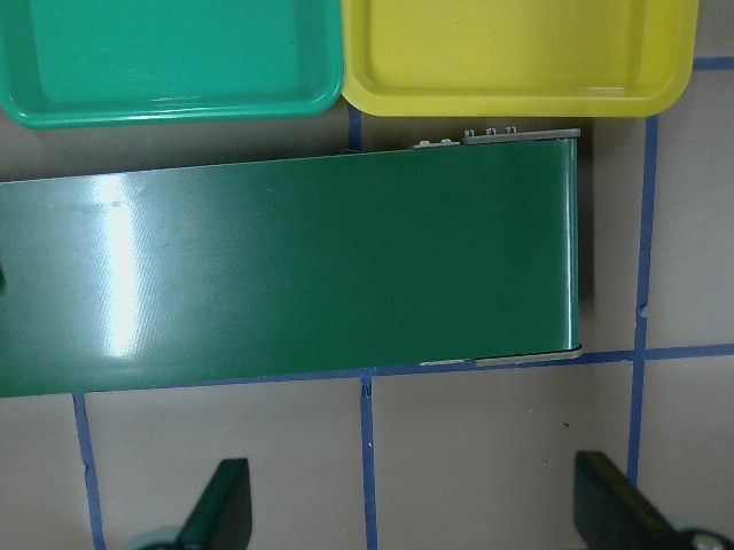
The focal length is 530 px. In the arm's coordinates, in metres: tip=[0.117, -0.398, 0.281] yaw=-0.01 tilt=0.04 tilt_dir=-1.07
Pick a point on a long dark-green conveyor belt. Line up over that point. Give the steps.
Long dark-green conveyor belt: pixel (287, 275)
Going straight down, the gripper lands at: (381, 317)
Gap right in the image ≈ -0.065 m
Gap up in the image ≈ 0.032 m
Image right, in the arm's axes = (cos(yaw), sin(yaw)) = (cos(-0.01), sin(-0.01)) = (1.000, -0.010)
Image up, in the arm's axes = (-sin(yaw), cos(yaw)) = (0.010, 1.000)
Move = gap right * image right + gap up * image up = -0.065 * (1.000, -0.010) + 0.032 * (0.010, 1.000) = (-0.065, 0.033) m
Goal = tip + move = (0.117, -0.398) + (-0.065, 0.033) = (0.052, -0.365) m
Length of the move = sqrt((-0.065)^2 + 0.033^2) = 0.073 m
Lined up before the move (within 0.02 m)? 0.073 >= 0.02, so no
